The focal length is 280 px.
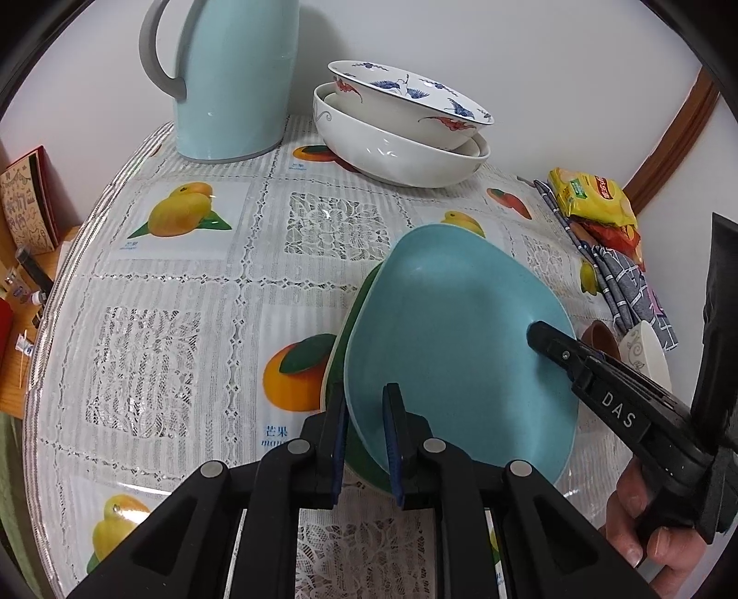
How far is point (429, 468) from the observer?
7.1 cm

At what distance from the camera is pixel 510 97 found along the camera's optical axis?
0.962 ft

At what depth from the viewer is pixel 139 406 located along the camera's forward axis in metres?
0.11

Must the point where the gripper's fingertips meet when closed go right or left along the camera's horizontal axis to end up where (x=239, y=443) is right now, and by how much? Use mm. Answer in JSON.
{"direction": "left", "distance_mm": 63}

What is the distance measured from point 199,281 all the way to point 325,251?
8.9 centimetres

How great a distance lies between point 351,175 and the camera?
25.2cm

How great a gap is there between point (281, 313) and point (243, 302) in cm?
2.4

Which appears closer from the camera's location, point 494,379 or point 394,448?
point 394,448

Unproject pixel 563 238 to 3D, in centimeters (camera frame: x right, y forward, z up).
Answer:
(30.8, 34.6, 12.8)

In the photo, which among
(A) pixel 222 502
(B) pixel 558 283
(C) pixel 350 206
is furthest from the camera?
(B) pixel 558 283

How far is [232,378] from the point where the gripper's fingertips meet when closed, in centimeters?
7.0

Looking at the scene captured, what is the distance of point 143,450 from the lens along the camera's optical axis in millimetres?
103

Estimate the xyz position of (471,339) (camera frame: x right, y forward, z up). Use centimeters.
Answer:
(6.9, 17.3, -1.2)

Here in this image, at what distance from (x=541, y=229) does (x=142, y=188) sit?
1.569 ft

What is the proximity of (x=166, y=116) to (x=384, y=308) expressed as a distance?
1.325 feet

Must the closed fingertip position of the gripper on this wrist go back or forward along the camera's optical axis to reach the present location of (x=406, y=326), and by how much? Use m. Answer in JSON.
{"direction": "forward", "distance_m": 0.032}

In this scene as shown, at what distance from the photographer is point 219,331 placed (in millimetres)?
147

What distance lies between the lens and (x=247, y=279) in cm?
16.7

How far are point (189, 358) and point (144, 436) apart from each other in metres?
0.05

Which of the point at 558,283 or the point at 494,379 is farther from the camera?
the point at 558,283

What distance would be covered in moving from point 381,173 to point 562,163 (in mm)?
456

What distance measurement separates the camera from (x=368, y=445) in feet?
0.37

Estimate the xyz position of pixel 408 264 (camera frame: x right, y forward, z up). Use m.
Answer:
(0.027, 0.171, 0.035)

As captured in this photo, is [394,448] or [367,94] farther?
[367,94]

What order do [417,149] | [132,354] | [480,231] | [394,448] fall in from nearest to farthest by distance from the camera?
[394,448]
[132,354]
[417,149]
[480,231]

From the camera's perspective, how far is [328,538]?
4.41 inches

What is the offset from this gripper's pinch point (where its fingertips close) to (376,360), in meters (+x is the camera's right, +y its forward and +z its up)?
(0.006, 0.013, 0.015)
